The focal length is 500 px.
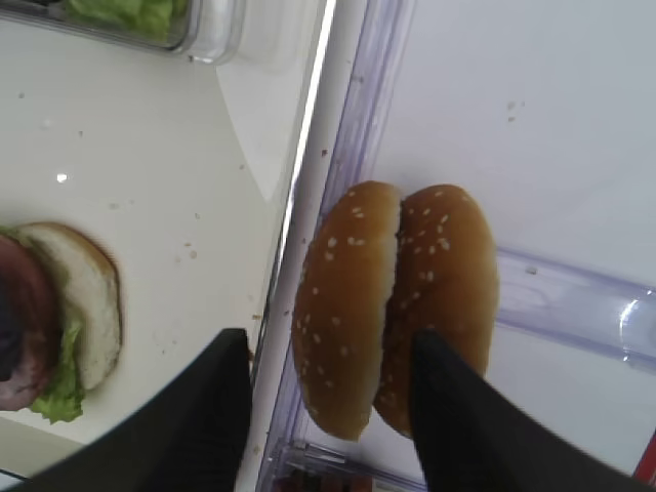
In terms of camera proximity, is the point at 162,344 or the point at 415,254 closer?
the point at 415,254

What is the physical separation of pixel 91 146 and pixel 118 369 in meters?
0.115

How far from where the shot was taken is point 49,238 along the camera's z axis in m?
0.233

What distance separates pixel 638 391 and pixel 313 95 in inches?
7.50

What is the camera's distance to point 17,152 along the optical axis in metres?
0.241

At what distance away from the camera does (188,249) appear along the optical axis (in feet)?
0.783

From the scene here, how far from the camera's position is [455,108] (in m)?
0.204

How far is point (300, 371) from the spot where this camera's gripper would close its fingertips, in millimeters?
40

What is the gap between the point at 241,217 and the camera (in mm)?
230

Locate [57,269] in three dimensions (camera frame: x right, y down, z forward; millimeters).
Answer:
(-127, 18, 234)

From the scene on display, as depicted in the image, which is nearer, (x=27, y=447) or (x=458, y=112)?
(x=458, y=112)

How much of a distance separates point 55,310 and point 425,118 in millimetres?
188

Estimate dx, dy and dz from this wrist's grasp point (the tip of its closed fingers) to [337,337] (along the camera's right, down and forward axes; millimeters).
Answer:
(2, -3, 19)

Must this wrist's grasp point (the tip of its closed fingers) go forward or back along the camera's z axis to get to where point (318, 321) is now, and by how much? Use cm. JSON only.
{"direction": "forward", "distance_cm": 2.5}

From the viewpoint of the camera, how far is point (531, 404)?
231mm

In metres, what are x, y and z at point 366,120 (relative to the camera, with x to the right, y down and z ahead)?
(0.015, -0.046, 0.211)

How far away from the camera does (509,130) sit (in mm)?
202

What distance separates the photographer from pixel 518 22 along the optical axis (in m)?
0.192

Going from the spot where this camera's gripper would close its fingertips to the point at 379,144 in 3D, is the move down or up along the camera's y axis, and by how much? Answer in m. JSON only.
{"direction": "up", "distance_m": 0.070}

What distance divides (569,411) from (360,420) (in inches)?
5.19

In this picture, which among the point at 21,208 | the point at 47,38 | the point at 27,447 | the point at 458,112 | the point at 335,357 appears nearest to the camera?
the point at 335,357

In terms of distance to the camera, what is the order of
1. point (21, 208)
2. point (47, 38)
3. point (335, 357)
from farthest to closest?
point (21, 208), point (47, 38), point (335, 357)

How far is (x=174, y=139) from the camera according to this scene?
0.742ft

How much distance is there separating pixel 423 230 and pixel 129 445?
0.105 meters

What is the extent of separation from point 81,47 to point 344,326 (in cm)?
17.8

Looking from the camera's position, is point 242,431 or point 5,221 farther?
point 5,221

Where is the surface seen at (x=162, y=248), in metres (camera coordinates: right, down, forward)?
(-0.081, 0.009, 0.241)
